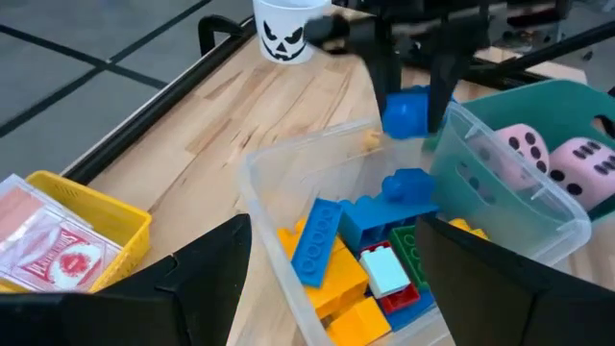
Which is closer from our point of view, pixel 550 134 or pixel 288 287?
pixel 288 287

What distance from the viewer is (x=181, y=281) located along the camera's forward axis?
0.061m

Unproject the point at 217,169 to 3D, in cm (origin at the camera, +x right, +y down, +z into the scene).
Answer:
(-13.0, -0.9, 44.1)

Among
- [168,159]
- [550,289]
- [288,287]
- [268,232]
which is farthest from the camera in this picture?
[168,159]

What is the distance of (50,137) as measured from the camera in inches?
61.21

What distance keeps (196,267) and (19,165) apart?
6.250 feet

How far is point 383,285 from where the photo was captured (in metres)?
0.282

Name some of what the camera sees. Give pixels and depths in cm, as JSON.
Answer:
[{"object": "blue brick", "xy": [405, 112], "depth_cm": 23.2}]

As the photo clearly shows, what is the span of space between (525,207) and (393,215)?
0.413 feet

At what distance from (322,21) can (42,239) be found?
31.9cm

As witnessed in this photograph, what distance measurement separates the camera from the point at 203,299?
0.068 meters

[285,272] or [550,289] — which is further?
[285,272]

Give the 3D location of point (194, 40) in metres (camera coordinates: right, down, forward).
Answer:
(-0.832, -0.980, 2.241)

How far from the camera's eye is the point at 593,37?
51.9cm

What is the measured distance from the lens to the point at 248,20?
0.678m

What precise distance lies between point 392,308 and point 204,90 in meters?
0.460

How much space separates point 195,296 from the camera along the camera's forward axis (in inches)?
2.53

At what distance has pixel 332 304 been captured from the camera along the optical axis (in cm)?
27.9
